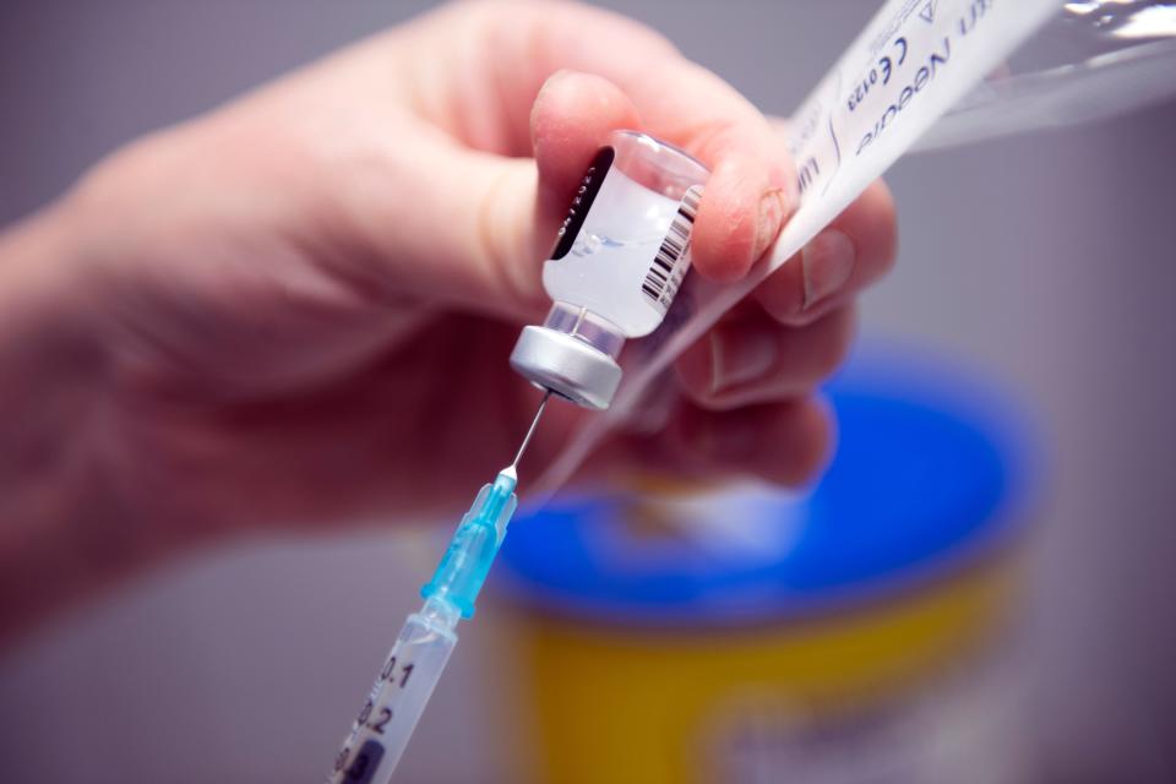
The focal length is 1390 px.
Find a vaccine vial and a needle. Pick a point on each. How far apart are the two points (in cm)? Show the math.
Vaccine vial: at (614, 266), depth ≈ 18.4 cm
Needle: at (528, 435), depth ≈ 19.4 cm
Offset in the image plane ≈ 2.6 cm
Depth offset = 19.4 - 18.4 = 1.0 cm
Total distance = √(offset in the image plane² + depth offset²) = √(2.6² + 1.0²) = 2.8 cm
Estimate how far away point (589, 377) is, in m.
0.181
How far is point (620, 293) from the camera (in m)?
0.185
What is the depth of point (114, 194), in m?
0.279
